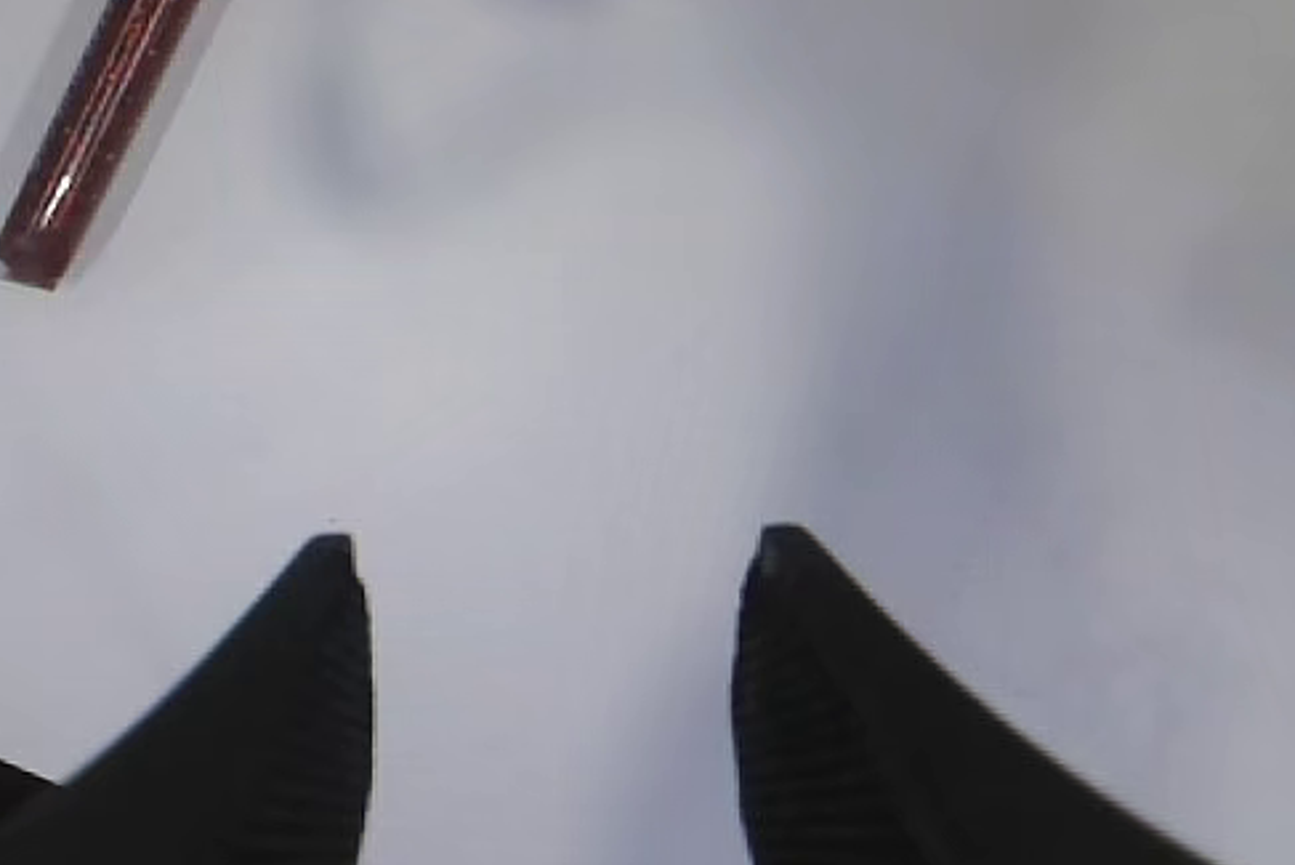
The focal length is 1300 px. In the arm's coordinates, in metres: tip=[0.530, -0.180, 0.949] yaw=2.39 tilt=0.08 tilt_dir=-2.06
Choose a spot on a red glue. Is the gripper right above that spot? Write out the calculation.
Red glue: pixel (150, 25)
Spot straight below the gripper: (547, 159)
Gap right in the picture ~ -0.075 m
Gap up in the picture ~ 0.028 m
Picture right, in the arm's axes = (cos(yaw), sin(yaw)) = (cos(2.39), sin(2.39)) = (-0.731, 0.683)
Picture up, in the arm's axes = (-sin(yaw), cos(yaw)) = (-0.683, -0.731)
Move = gap right * picture right + gap up * picture up = -0.075 * (-0.731, 0.683) + 0.028 * (-0.683, -0.731) = (0.036, -0.072) m
New position = tip + move = (0.530, -0.180) + (0.036, -0.072) = (0.566, -0.252) m
Distance to move = sqrt(0.036**2 + (-0.072)**2) = 0.080 m
Lined up (within 0.02 m)? 0.080 >= 0.02, so no
